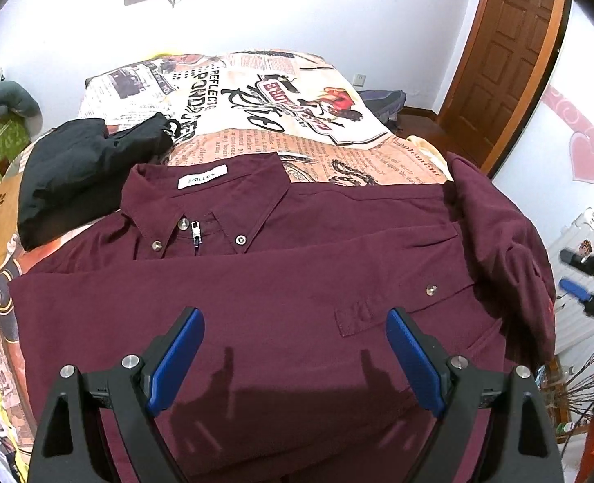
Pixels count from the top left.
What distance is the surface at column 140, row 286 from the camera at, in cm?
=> 20 cm
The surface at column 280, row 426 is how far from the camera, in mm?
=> 133 mm
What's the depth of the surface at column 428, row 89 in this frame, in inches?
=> 64 in
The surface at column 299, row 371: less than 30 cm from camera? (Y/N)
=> Y
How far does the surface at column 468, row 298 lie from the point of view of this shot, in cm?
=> 19 cm
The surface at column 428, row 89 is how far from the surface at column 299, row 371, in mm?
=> 2305 mm
